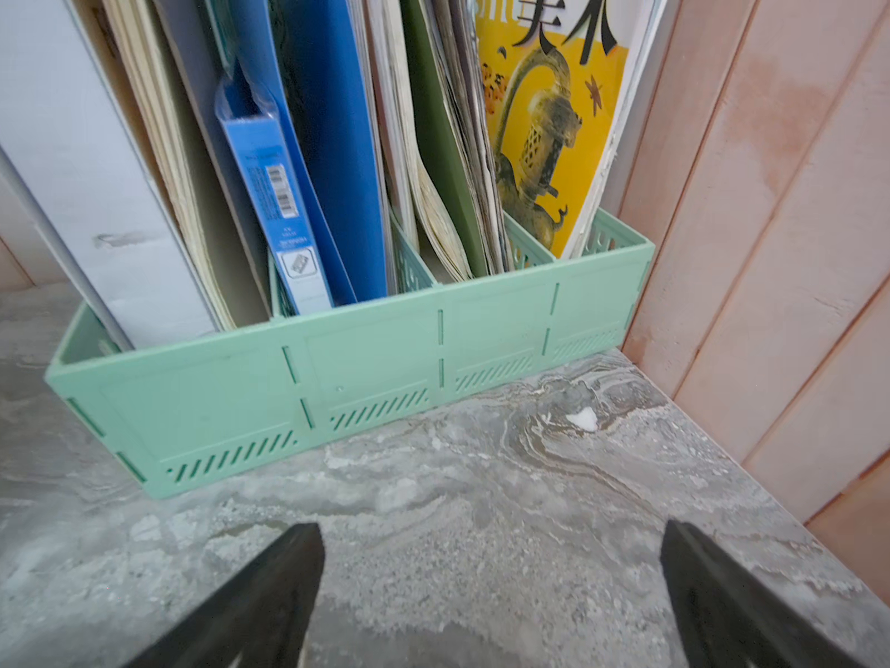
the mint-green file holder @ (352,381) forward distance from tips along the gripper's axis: 0.117 m
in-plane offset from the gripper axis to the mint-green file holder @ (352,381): left 0.084 m; down 0.034 m
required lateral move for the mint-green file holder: left
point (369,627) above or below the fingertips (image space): below
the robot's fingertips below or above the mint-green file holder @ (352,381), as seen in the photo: below
